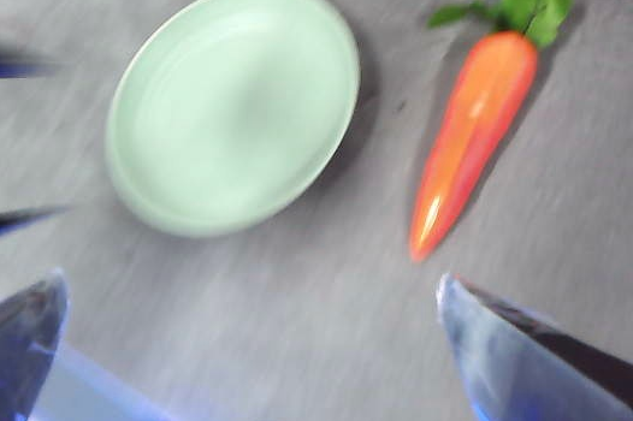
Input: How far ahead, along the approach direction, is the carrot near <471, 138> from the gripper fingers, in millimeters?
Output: Approximately 191 mm
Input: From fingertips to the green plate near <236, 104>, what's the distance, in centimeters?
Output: Approximately 30.5 cm
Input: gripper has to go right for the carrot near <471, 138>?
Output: Yep
